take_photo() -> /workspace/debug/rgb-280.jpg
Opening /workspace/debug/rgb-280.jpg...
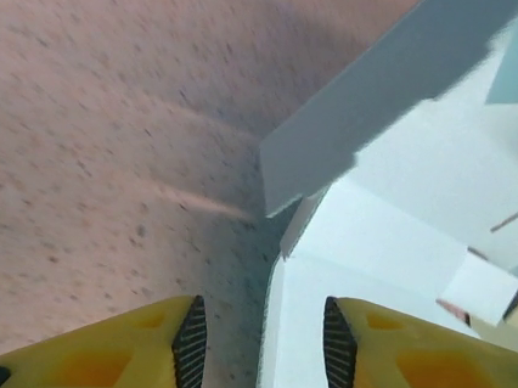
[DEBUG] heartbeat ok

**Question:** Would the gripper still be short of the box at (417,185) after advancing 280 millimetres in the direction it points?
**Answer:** Nope.

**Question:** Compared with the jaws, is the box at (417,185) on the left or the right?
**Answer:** right

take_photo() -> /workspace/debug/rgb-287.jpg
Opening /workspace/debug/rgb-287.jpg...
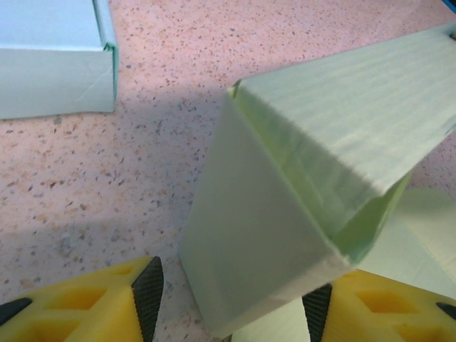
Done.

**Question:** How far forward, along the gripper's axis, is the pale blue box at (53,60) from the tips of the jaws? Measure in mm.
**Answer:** 68

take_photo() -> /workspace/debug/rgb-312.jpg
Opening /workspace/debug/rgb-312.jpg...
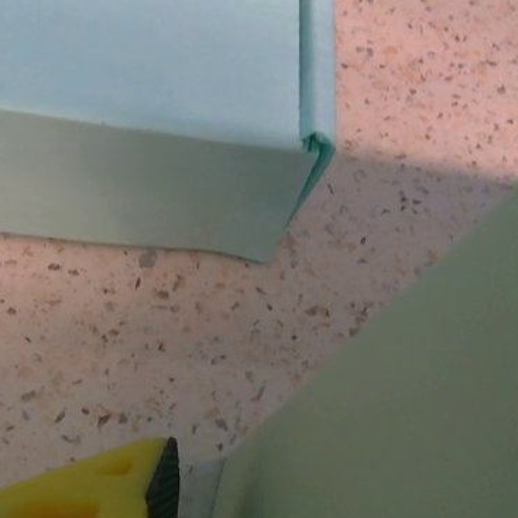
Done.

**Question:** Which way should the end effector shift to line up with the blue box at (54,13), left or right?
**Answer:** left

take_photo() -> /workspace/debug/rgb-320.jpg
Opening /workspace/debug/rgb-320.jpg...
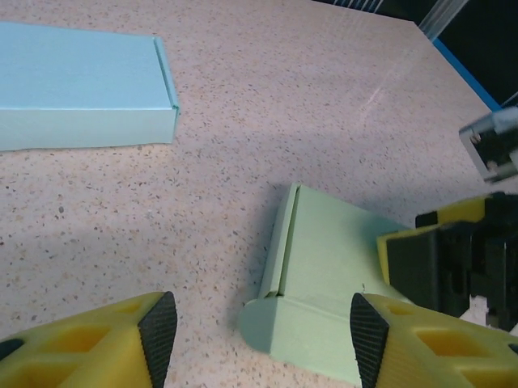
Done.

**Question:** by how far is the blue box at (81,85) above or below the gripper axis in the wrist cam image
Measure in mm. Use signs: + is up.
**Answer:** +36

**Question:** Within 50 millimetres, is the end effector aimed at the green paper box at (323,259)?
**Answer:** Nope.

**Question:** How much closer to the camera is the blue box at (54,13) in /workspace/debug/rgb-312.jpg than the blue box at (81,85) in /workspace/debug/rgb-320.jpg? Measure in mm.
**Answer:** 144

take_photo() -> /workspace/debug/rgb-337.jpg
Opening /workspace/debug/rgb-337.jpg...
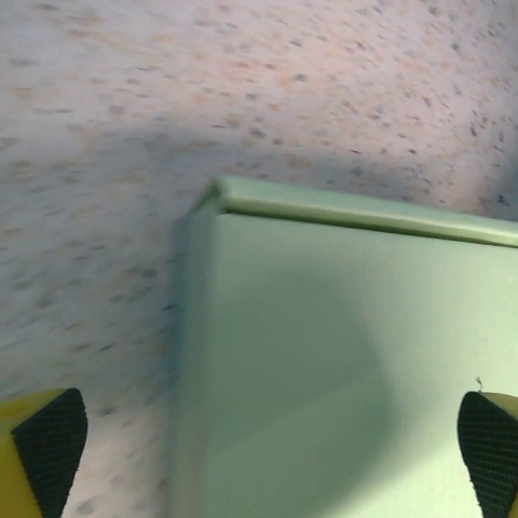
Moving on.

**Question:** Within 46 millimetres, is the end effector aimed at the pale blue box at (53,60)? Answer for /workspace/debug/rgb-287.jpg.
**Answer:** Nope.

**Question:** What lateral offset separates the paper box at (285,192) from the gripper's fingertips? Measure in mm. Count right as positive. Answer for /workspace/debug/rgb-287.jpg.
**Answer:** +11

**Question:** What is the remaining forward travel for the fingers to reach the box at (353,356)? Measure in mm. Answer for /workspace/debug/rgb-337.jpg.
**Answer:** 14

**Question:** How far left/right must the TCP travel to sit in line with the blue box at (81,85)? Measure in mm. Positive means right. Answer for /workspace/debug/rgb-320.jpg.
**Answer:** -148

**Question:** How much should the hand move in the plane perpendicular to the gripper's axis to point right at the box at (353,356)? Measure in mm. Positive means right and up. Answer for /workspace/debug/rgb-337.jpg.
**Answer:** [+20, +4]

